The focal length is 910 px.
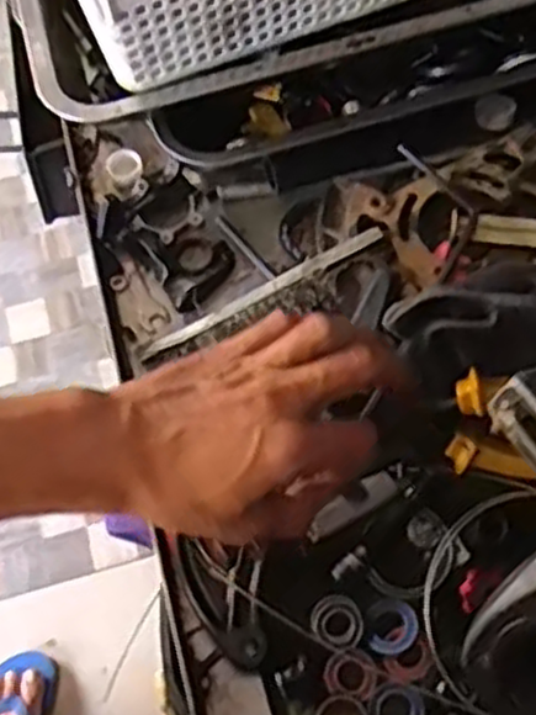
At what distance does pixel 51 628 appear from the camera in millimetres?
1330

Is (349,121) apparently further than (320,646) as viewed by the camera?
Yes

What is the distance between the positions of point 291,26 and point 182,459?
280mm

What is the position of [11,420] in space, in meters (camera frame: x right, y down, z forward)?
(-0.109, 0.027, 0.399)

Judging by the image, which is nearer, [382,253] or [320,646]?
[320,646]

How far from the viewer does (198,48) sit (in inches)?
20.70

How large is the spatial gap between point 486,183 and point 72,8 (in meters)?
0.296

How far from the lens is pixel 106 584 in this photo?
4.408ft

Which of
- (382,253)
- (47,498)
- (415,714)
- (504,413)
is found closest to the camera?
(504,413)

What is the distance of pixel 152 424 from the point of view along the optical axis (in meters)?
0.420

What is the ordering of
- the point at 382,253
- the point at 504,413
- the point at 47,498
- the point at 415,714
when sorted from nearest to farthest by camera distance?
the point at 504,413 → the point at 47,498 → the point at 415,714 → the point at 382,253

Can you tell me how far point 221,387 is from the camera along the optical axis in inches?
17.03

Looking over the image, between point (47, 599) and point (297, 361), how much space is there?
40.21 inches

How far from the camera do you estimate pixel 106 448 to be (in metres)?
0.407

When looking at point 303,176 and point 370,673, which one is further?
point 303,176

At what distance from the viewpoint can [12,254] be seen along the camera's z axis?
5.108ft

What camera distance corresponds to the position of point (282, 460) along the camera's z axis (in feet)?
1.360

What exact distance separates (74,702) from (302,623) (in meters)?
0.891

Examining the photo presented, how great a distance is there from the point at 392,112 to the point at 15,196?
44.65 inches

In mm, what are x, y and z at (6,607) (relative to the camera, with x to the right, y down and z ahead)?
(-368, 351, 1336)

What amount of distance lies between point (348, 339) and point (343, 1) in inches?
8.93

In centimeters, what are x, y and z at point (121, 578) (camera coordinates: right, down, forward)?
(-20.8, 31.5, 134.3)

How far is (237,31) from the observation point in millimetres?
525
